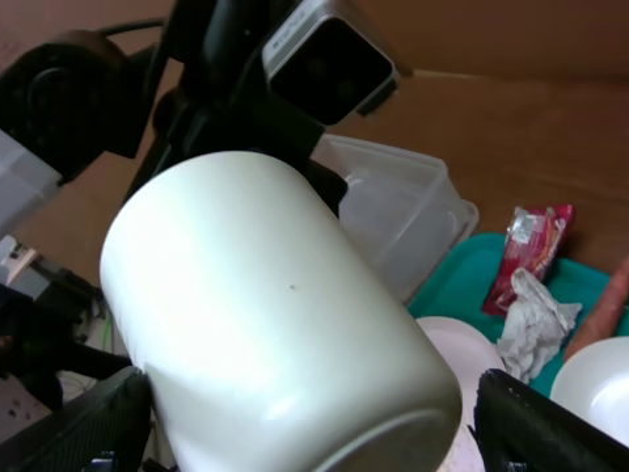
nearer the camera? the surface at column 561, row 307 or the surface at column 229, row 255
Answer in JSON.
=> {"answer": "surface at column 229, row 255"}
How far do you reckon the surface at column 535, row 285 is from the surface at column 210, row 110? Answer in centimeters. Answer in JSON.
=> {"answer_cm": 34.8}
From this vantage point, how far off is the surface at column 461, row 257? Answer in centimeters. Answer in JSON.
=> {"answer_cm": 53.3}
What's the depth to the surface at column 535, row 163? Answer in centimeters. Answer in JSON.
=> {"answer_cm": 55.4}
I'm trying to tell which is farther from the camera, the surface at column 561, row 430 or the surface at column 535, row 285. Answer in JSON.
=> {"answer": "surface at column 535, row 285"}
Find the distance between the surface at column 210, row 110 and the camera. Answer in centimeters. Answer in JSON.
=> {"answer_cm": 17.1}
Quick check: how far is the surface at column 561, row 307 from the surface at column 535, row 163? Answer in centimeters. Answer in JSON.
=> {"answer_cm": 23.5}
